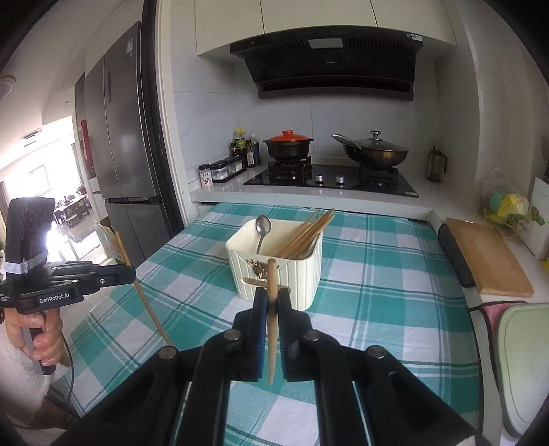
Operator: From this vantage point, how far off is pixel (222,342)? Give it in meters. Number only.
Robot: 0.074
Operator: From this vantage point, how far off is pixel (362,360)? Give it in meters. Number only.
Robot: 0.065
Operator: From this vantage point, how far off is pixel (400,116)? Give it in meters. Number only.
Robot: 0.879
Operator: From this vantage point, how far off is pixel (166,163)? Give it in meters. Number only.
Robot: 0.820
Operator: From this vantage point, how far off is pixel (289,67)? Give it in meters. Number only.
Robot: 0.829
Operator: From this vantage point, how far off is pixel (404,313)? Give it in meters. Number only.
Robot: 0.333
